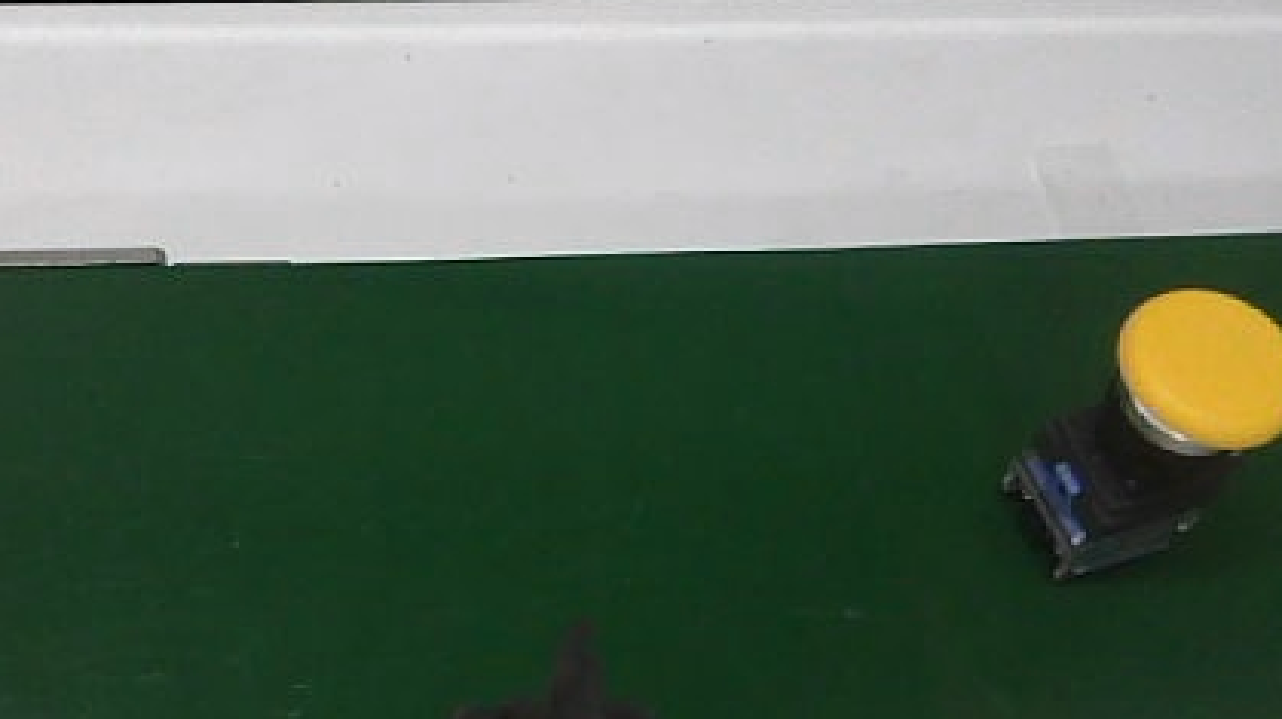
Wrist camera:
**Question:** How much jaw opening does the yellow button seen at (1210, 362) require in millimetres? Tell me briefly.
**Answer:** Close to 38 millimetres.

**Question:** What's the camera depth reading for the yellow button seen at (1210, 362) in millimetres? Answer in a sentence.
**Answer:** It's about 327 millimetres away.

